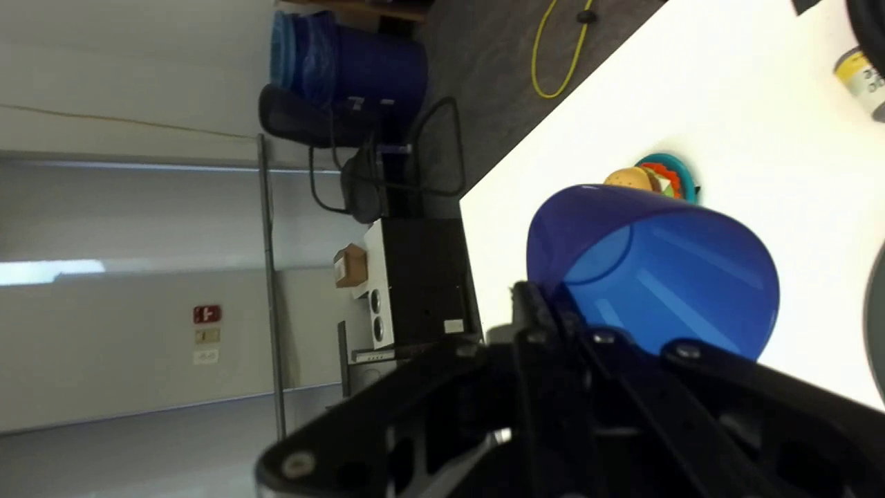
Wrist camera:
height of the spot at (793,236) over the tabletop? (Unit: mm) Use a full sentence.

Measured up from the tabletop, the spot at (793,236) is at 0 mm.

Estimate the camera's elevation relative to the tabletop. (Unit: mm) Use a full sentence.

The camera is 439 mm above the tabletop.

